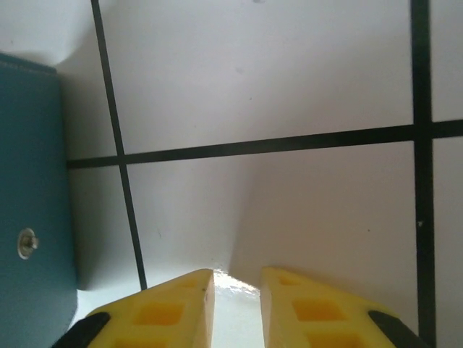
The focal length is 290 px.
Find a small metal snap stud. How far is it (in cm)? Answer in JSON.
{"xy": [28, 243], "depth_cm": 10.2}
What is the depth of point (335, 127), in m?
0.076
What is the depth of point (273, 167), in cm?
8.6
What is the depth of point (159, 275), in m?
0.114
